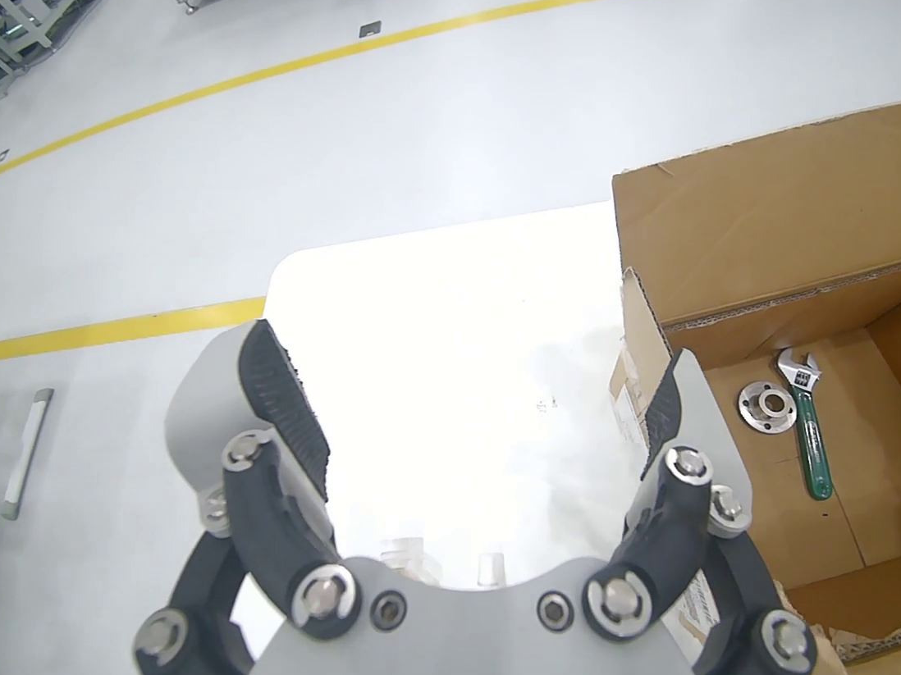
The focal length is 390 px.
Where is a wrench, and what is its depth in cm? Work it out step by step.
Pixel: (809, 440)
Endpoints: (796, 363), (831, 495)
Apparent span = √((831 - 796)² + (495 - 363)²) = 137 px
Actual span ≈ 13.6 cm
Distance from the camera = focal length · actual span / apparent span = 390 · 13.6 / 137 = 38.7 cm
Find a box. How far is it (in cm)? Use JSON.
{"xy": [802, 228], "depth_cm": 27.2}
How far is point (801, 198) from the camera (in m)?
0.265
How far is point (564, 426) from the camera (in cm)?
44.4
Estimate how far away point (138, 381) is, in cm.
133.5
